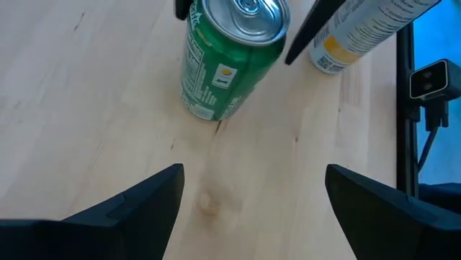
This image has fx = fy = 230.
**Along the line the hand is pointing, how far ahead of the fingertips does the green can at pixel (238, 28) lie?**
Approximately 1.8 inches.

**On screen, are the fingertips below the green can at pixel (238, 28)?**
Yes.

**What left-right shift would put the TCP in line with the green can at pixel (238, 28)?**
0.3 inches left.

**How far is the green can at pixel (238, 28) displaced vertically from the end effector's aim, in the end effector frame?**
2.6 inches up.

